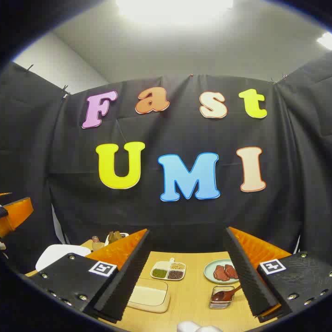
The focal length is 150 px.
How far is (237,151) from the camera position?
32.65 inches

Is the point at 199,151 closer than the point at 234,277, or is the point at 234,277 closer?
the point at 234,277

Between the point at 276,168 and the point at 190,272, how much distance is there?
869mm

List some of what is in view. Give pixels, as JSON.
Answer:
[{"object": "cooker", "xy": [56, 253]}, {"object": "wooden table", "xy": [189, 300]}, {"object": "rice tray", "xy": [148, 295]}, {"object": "small clear holder", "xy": [220, 304]}]

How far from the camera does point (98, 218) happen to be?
0.855 m

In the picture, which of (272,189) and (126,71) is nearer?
(272,189)

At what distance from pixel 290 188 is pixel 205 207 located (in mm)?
588

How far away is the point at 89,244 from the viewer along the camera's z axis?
2.508 ft

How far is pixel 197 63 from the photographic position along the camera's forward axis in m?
1.680

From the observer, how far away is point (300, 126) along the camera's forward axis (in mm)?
692

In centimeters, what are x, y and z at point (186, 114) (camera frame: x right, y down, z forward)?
(12.9, -38.3, 91.3)

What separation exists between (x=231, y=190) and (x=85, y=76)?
97.82 inches

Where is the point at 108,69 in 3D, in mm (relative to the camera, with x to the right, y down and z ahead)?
(-947, -1654, 1693)

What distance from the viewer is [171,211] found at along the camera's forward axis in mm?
844

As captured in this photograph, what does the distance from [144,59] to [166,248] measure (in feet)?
8.112

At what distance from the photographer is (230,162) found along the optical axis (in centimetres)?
83.1

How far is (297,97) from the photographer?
0.665 metres

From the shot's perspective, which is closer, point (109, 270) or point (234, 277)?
point (109, 270)
